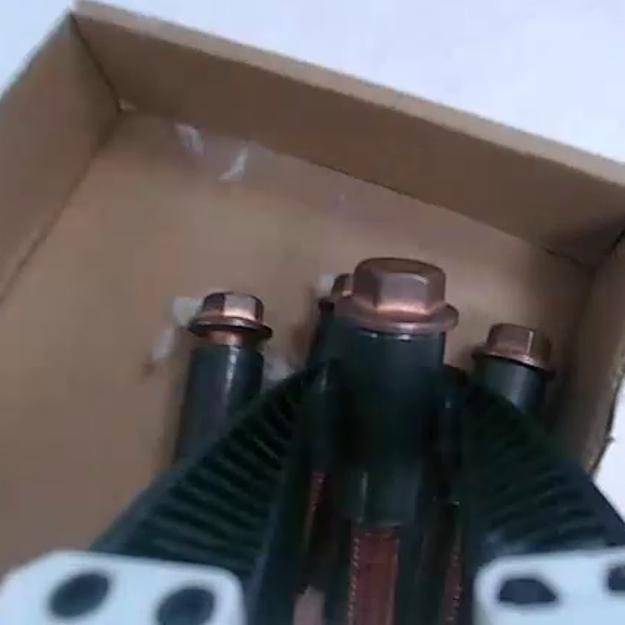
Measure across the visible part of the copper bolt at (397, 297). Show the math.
Physical span ≈ 1.4 cm
Edge pixels: (397, 258), (397, 332)
Apparent span = 332 − 258 = 74 px
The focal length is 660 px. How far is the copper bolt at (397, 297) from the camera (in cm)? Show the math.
Distance from the camera = focal length × physical span / apparent span = 660 × 1.4 / 74 = 12.5 cm
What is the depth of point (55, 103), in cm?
18.7
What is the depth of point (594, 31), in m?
0.215
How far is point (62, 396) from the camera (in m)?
0.175
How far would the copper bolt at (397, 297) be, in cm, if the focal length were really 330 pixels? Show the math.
Distance from the camera = focal length × physical span / apparent span = 330 × 1.4 / 74 = 6.2 cm
